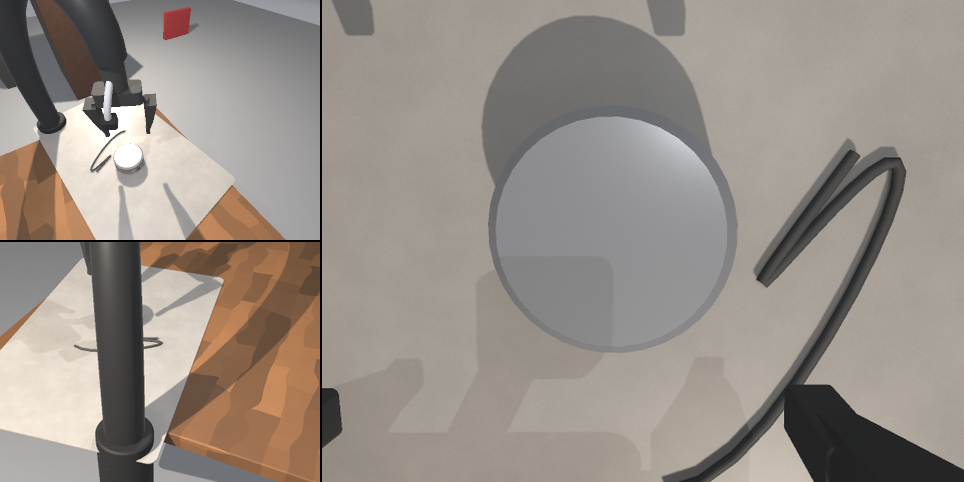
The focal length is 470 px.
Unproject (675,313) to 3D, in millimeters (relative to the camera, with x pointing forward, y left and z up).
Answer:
(160, -11, -24)

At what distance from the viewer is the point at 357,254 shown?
0.647ft

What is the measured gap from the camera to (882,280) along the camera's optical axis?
0.628ft

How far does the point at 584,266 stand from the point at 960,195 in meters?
0.148

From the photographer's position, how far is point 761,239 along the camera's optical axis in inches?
7.50

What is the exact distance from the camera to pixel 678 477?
208mm

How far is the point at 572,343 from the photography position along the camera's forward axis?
16.6 centimetres

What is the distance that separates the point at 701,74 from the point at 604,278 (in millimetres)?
86

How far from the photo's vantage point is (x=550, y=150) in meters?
0.153

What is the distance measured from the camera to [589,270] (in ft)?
0.521

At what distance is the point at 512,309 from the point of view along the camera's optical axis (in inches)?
7.82

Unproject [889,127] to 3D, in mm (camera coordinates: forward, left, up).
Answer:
(182, -94, 43)

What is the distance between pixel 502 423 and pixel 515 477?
26mm

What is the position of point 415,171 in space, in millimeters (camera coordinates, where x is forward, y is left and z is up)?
(191, 92, 28)

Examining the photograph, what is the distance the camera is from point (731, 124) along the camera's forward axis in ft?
0.603
